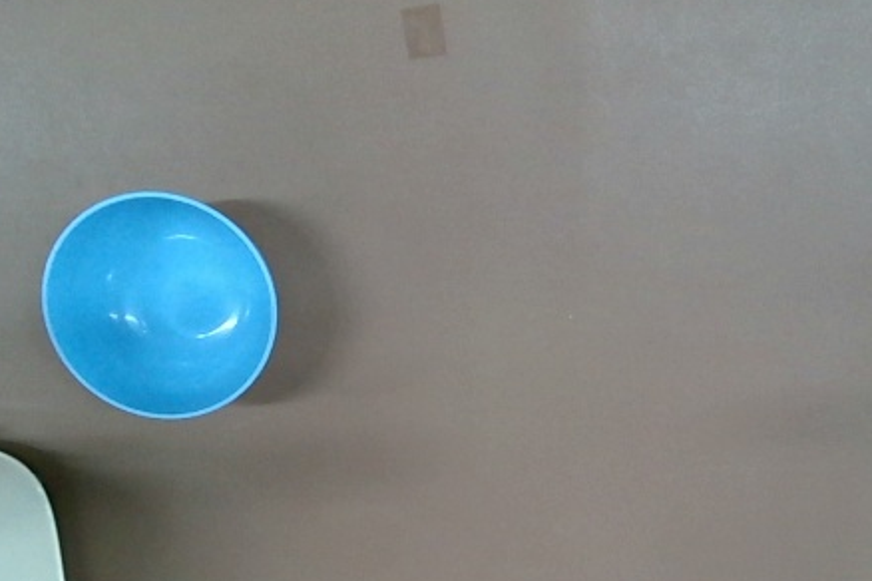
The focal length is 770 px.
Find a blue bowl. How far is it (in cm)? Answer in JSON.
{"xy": [158, 293], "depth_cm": 48.9}
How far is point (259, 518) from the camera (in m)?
0.538
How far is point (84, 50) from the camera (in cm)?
46.3
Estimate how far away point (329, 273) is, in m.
0.502
